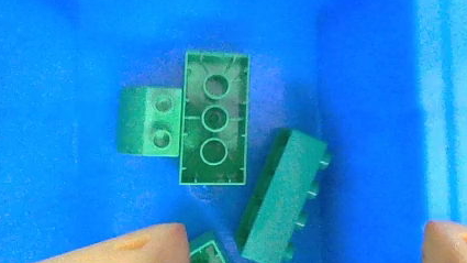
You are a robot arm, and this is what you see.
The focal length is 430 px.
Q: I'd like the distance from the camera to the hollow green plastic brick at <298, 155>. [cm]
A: I'd say 20.7 cm.
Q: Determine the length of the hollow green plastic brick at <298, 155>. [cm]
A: About 6.3 cm, I think.
